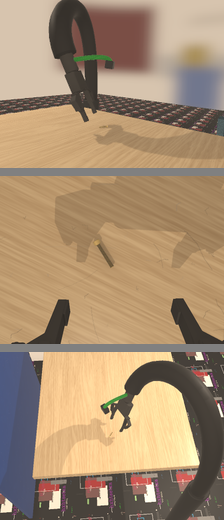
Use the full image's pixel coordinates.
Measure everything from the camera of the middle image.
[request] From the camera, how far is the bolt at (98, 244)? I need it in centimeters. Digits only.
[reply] 17.4
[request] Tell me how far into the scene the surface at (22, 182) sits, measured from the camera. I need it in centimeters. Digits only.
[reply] 17.6
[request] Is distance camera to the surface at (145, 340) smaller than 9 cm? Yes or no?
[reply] No.
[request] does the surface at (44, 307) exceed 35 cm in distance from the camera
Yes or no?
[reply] No.
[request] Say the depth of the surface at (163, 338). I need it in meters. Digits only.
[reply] 0.187
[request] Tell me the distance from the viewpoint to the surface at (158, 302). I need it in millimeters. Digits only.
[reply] 183
